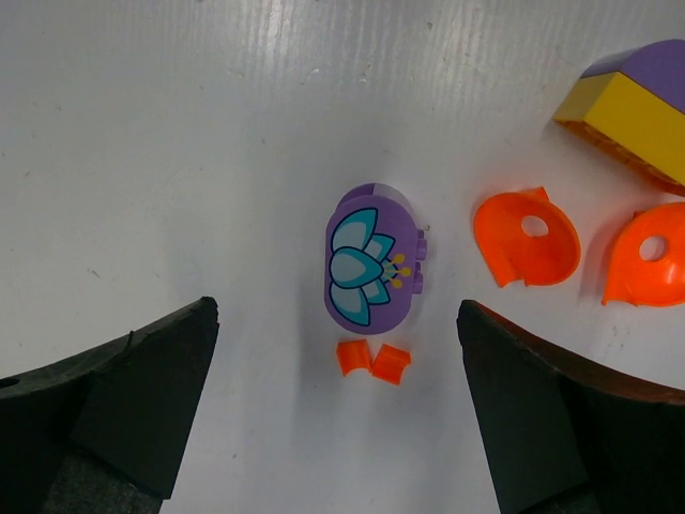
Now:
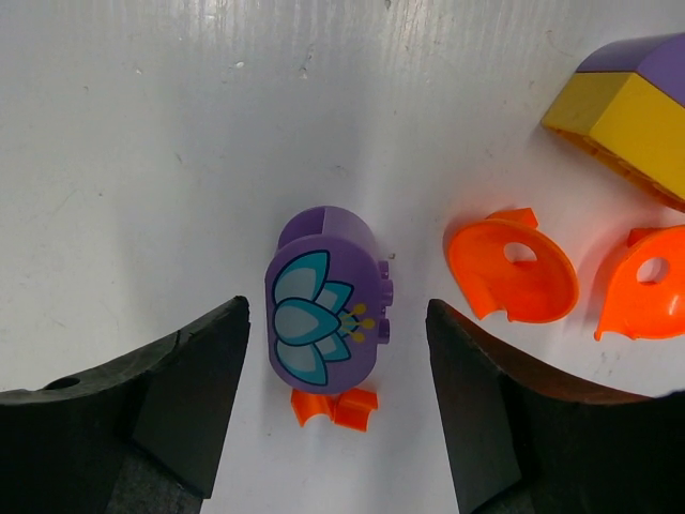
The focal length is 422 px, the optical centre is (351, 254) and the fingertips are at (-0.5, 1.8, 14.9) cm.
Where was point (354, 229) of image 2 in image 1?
[397, 197]
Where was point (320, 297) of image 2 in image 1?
[368, 247]
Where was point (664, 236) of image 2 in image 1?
[662, 214]
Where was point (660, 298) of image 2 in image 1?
[660, 268]
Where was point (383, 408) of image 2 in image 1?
[416, 364]
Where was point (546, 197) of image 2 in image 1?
[557, 180]
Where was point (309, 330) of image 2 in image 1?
[358, 275]
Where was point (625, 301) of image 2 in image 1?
[628, 271]
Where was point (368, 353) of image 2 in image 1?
[404, 299]
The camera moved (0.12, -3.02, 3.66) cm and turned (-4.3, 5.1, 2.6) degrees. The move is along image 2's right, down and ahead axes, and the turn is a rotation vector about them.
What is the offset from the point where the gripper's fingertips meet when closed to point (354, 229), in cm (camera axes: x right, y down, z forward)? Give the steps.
In image 1: (397, 197)
Lens distortion: small
Without the rotation = (397, 197) rotated by (4.3, -5.1, -2.6) degrees = (356, 164)
Disparity in y = 164 - 229 = -65 px
Pixels from centre = 164 - 254 = -90 px
Depth = (focal length * move down - pixels from centre * move ahead) / disparity = (422 * (-3.02) - (-90) * 3.66) / (-65) = (-1274.44 - (-329.4)) / (-65) = -945.04 / (-65) = 14.5 cm
Right of the camera = (x - centre x) * depth / focal length = (354 - 351) * 14.5 / 422 = 0.1 cm
Down from the camera = (y - centre y) * depth / focal length = (229 - 254) * 14.5 / 422 = -0.9 cm
Offset = (right, down, depth) - fingertips = (0.1, -0.9, 14.5) - (-0.5, 1.8, 14.9) = (0.6, -2.7, -0.4) cm
Between the fingers? no
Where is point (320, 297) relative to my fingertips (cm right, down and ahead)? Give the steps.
In image 1: (368, 247)
Lens distortion: small
Without the rotation = (368, 247) rotated by (4.3, -5.1, -2.6) degrees = (329, 215)
Disparity in y = 215 - 297 = -82 px
Pixels from centre = 215 - 254 = -39 px
Depth = (focal length * move down - pixels from centre * move ahead) / disparity = (422 * (-3.02) - (-39) * 3.66) / (-82) = (-1274.44 - (-142.74)) / (-82) = -1131.7 / (-82) = 13.8 cm
Right of the camera = (x - centre x) * depth / focal length = (320 - 351) * 13.8 / 422 = -1.0 cm
Down from the camera = (y - centre y) * depth / focal length = (297 - 254) * 13.8 / 422 = 1.4 cm
Offset = (right, down, depth) - fingertips = (-1.0, 1.4, 13.8) - (-0.5, 1.8, 14.9) = (-0.5, -0.4, -1.1) cm
Between the fingers? maybe
